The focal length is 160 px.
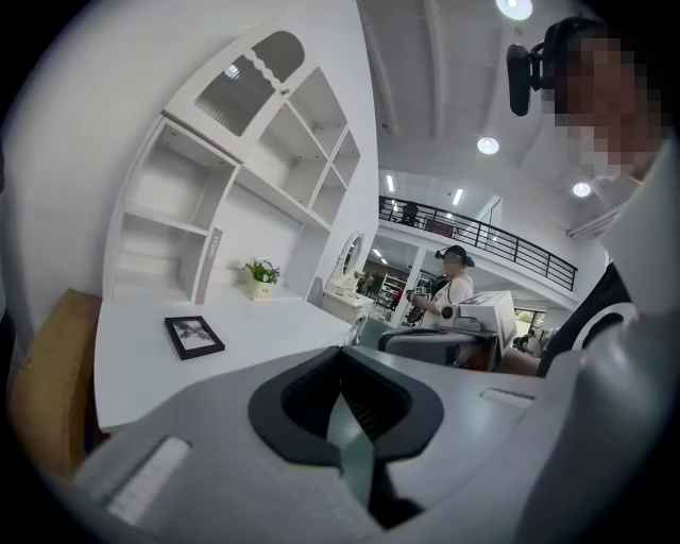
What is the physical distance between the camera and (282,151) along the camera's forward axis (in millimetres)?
765

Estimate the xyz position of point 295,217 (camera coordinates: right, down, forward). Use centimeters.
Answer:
(-29.3, -34.7, 102.5)

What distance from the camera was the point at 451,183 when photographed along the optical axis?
4039 millimetres

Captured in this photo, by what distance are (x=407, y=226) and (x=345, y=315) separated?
11.777 feet

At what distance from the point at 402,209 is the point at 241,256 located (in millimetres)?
4957

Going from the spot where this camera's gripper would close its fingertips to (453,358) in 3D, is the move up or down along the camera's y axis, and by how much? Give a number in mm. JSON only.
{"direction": "down", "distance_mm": 37}

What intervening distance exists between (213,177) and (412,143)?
560.6 cm

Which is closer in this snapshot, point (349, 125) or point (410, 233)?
point (349, 125)

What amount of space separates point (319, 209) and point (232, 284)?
29.28 inches

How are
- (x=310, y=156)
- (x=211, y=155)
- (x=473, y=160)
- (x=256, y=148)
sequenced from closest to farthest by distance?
(x=211, y=155) → (x=256, y=148) → (x=310, y=156) → (x=473, y=160)

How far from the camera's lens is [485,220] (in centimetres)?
416.9

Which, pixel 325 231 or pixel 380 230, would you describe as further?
pixel 380 230

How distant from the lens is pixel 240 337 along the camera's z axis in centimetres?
40.9

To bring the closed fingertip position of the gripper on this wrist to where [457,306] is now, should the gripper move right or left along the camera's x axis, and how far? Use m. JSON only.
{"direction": "right", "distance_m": 0.158}

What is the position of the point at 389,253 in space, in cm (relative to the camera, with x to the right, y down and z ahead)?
(155.0, -48.8, 484.8)

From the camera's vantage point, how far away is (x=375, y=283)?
4954mm

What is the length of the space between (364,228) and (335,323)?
179.2 centimetres

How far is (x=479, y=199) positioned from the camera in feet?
12.55

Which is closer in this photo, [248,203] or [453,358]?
[453,358]

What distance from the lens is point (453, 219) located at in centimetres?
398.1

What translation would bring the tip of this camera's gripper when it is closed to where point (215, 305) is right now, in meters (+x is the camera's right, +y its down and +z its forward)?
(-0.476, 0.084, 0.396)

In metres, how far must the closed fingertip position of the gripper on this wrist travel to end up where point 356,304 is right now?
1.63

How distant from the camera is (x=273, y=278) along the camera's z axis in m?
0.79

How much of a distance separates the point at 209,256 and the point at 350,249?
5.899 feet

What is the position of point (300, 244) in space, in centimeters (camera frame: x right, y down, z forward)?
(-28.9, -17.7, 114.5)

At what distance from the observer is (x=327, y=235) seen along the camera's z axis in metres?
1.06

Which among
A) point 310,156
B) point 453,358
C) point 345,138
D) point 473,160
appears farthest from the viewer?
point 473,160
